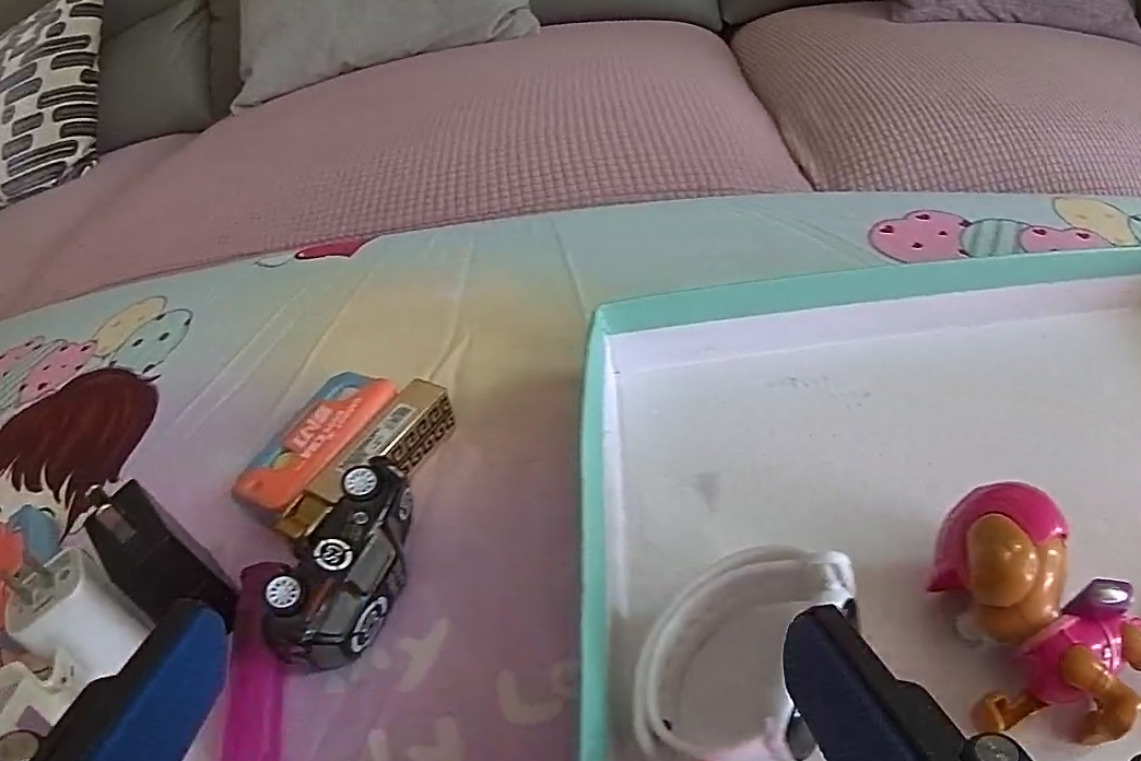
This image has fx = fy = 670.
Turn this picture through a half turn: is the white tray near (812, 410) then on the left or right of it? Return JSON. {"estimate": "left"}
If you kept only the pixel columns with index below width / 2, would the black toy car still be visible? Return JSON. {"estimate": "yes"}
